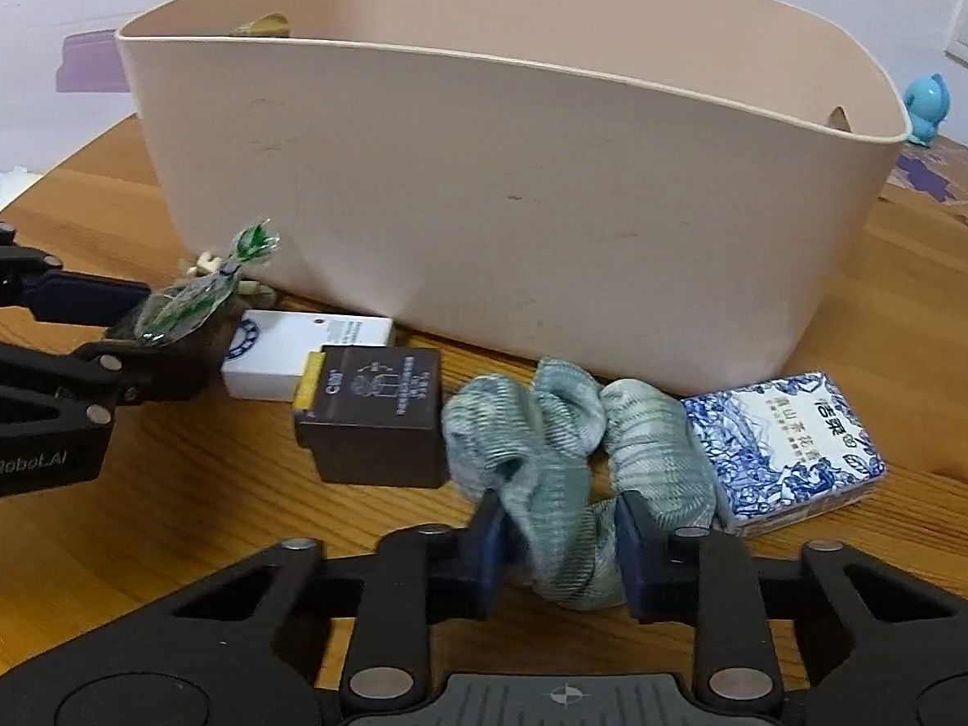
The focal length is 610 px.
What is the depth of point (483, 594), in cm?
9.1
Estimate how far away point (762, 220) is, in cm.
15.3
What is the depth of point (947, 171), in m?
0.448
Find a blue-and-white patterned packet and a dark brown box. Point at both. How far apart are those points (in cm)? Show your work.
Blue-and-white patterned packet: pixel (790, 446), depth ~ 18.6 cm
Dark brown box: pixel (374, 417), depth ~ 16.7 cm
Gap across the image ~ 12.7 cm
Depth gap = 18.6 - 16.7 = 1.9 cm
Total distance = sqrt(gap across the image**2 + depth gap**2) = sqrt(12.7**2 + 1.9**2) = 12.8 cm
